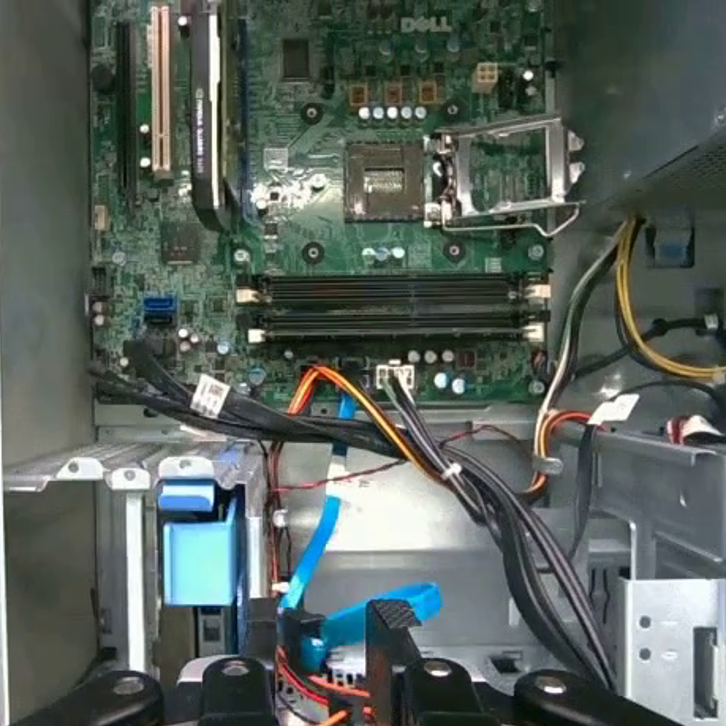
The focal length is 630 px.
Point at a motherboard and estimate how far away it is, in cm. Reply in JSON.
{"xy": [331, 181], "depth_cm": 33.5}
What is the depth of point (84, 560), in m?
0.33
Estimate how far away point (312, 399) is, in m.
0.31
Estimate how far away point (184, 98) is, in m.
0.33
